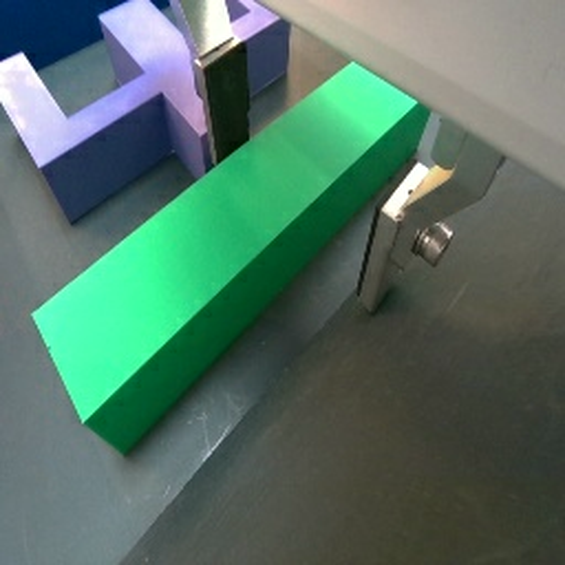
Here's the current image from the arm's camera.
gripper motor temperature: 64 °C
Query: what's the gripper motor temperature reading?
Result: 64 °C
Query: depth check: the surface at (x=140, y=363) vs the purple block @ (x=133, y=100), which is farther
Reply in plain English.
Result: Measured from the camera, the farther of the surface at (x=140, y=363) and the purple block @ (x=133, y=100) is the purple block @ (x=133, y=100).
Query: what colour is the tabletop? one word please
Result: grey
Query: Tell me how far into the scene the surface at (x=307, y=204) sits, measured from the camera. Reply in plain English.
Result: Looking through the camera, the surface at (x=307, y=204) is about 13.9 centimeters away.
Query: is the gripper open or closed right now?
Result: open, around a block
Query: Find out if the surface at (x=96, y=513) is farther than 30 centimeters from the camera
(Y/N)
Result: N
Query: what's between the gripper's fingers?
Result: a long green block
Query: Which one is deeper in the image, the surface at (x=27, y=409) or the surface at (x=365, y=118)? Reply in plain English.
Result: Between the surface at (x=365, y=118) and the surface at (x=27, y=409), the more distant from the lens is the surface at (x=365, y=118).
